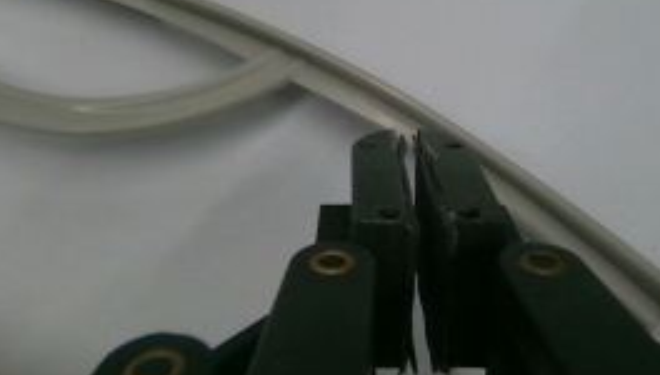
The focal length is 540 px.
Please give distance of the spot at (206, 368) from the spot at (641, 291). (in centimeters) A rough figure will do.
about 8 centimeters

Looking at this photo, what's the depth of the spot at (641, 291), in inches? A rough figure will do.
about 4 inches

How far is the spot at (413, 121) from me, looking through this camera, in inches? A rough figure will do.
about 5 inches

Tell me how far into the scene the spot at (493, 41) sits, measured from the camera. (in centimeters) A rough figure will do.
about 14 centimeters

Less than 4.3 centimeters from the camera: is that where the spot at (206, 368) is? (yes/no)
no

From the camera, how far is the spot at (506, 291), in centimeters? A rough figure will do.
about 7 centimeters

